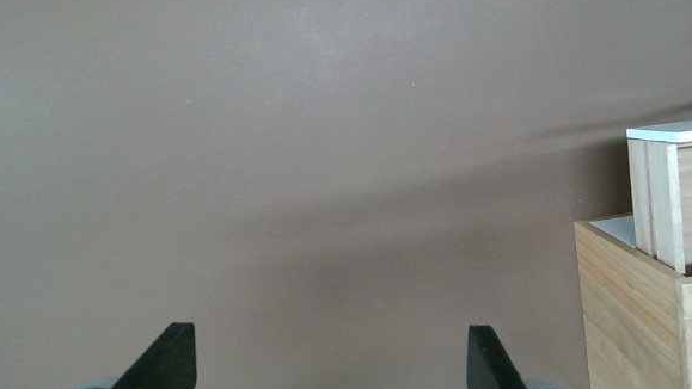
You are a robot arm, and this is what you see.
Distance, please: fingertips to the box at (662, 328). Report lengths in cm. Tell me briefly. My estimate: 39.4 cm.
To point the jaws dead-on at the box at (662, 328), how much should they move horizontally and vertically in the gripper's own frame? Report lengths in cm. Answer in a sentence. It's 28.5 cm to the right and 11.4 cm down.
